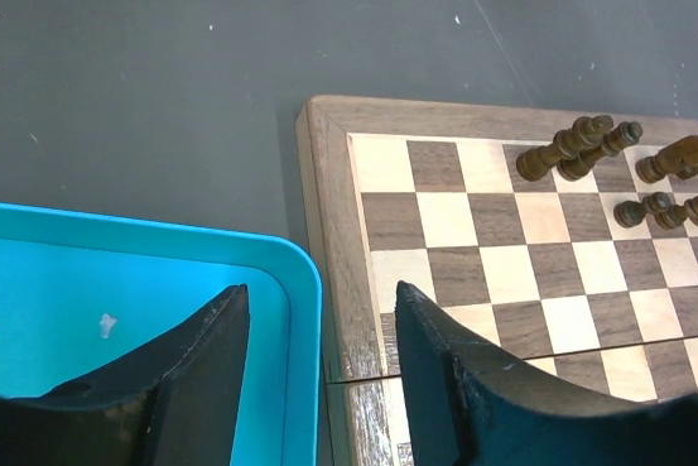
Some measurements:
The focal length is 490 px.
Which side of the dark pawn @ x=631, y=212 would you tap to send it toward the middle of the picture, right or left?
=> right
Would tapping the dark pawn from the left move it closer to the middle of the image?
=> no
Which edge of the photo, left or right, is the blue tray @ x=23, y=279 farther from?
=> right
